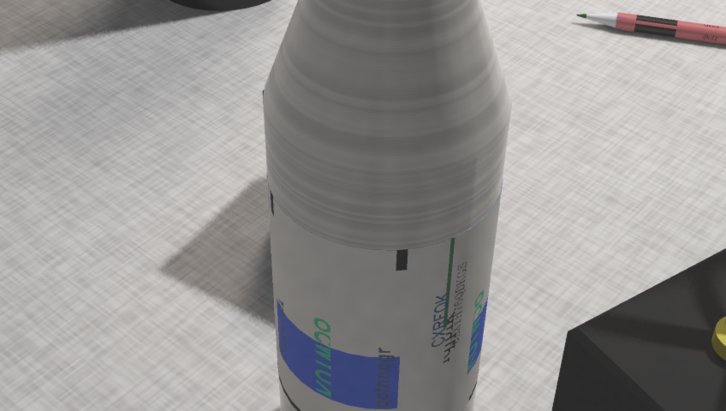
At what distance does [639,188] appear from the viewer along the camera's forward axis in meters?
0.457

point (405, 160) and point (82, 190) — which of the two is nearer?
point (405, 160)

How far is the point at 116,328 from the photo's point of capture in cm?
39.6

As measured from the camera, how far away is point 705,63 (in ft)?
1.725

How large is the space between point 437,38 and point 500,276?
0.636ft

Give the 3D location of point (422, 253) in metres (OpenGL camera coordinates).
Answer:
(0.014, -0.011, -0.264)

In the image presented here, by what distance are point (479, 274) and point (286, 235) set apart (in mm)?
50

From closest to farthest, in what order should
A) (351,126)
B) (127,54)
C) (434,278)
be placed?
(351,126) → (434,278) → (127,54)

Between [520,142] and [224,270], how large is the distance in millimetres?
144

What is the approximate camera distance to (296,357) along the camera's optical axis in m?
0.304

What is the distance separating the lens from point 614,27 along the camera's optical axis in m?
0.548

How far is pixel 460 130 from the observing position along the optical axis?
0.813 feet

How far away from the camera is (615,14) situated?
1.783 ft

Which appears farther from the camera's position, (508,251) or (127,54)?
(127,54)

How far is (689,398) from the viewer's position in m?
0.304

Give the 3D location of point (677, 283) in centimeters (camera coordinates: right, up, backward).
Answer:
(9.5, -2.4, -33.7)

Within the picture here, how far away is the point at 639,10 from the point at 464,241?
1.083 ft

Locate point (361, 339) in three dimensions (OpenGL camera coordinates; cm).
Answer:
(0.0, -3.4, -28.4)

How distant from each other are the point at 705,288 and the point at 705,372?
3.4 centimetres

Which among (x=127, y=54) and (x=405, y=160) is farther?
(x=127, y=54)

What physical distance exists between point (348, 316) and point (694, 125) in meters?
0.266

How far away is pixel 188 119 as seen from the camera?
0.488m

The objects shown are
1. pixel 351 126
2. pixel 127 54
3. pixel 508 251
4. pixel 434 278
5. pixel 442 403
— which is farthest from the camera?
pixel 127 54
